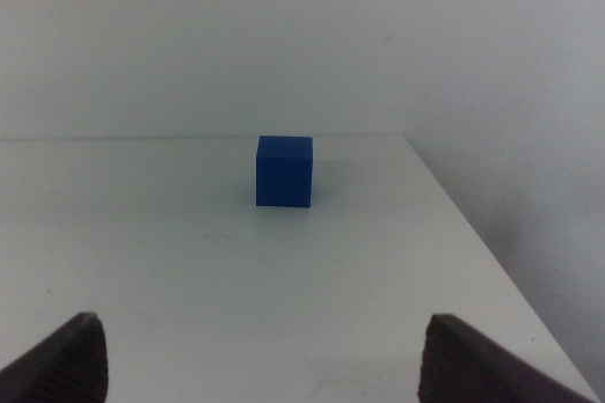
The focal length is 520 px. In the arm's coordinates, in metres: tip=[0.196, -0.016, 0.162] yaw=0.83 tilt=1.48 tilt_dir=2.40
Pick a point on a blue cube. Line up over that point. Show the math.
Blue cube: pixel (283, 151)
Where the gripper would land: below the image
Gap right in the image ≈ 0.034 m
Gap up in the image ≈ 0.359 m
Image right, in the arm's axes = (cos(yaw), sin(yaw)) = (cos(0.83), sin(0.83)) = (0.675, 0.738)
Image up, in the arm's axes = (-sin(yaw), cos(yaw)) = (-0.738, 0.675)
Move = gap right × image right + gap up × image up = 0.034 × (0.675, 0.738) + 0.359 × (-0.738, 0.675) = (-0.242, 0.267) m
Target = tip + move = (0.196, -0.016) + (-0.242, 0.267) = (-0.046, 0.251) m
Distance to move = √((-0.242)² + 0.267²) = 0.360 m
Already lined up (within 0.02 m)? 0.360 ≥ 0.02, so no
